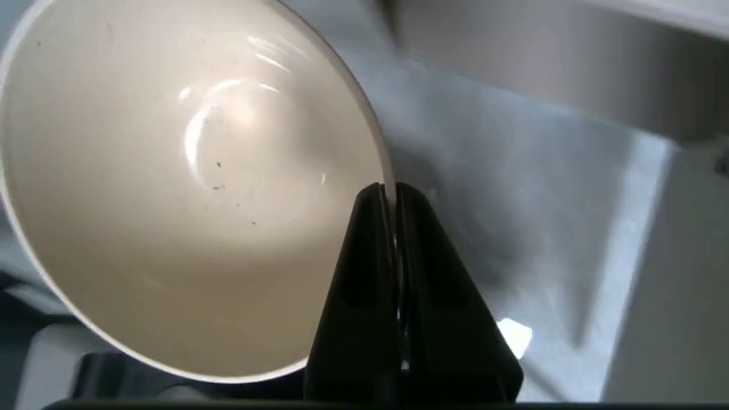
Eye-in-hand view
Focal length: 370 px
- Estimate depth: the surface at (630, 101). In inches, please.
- 18.9 inches
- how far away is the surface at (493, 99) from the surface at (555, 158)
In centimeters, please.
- 14.3 centimeters
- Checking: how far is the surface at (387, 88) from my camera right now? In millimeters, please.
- 675 millimeters
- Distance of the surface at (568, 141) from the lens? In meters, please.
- 0.615 meters
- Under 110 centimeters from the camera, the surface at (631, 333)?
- Yes
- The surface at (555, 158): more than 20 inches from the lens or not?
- Yes
